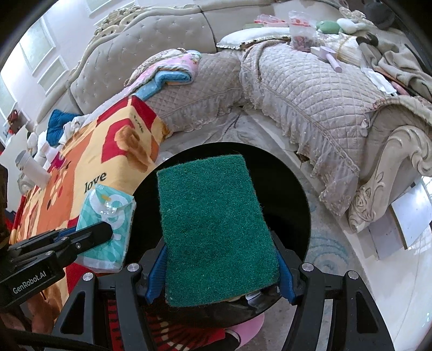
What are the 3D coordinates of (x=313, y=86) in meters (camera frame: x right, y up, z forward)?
(0.324, 0.352, 0.408)

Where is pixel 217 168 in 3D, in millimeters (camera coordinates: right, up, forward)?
(0, 17, 119)

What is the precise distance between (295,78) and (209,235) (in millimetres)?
663

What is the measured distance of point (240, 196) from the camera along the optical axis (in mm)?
108

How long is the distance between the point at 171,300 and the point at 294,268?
7.0cm

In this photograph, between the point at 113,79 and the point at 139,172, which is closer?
the point at 139,172

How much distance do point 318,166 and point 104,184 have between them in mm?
635

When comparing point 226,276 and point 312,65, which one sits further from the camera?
point 312,65

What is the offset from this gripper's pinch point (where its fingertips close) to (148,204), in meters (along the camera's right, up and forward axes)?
(-0.091, 0.020, 0.075)

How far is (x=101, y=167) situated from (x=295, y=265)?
0.288m

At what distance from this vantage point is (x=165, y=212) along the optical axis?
105 millimetres

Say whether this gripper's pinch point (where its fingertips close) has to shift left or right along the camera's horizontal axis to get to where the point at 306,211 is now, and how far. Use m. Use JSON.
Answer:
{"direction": "right", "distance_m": 0.075}

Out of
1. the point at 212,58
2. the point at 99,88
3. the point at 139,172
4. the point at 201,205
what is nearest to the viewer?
the point at 201,205

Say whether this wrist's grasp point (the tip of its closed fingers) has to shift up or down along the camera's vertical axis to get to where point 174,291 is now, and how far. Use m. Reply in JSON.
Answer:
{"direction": "down", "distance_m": 0.020}

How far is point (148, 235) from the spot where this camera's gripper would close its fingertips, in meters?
0.119

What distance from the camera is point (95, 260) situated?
107 mm

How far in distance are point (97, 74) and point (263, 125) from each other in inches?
59.39

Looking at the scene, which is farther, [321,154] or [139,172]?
[321,154]

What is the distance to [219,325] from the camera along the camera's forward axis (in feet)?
0.299

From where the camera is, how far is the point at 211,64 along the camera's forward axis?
795 millimetres

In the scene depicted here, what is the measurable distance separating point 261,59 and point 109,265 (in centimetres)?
100.9

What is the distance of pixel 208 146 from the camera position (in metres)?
0.203

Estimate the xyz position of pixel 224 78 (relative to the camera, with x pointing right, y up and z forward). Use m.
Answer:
(0.045, 0.688, 0.841)

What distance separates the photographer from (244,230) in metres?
0.096

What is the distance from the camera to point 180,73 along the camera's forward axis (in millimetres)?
720

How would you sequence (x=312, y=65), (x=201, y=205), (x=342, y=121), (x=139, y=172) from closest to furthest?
(x=201, y=205) < (x=139, y=172) < (x=342, y=121) < (x=312, y=65)

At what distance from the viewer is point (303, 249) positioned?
4.47 inches
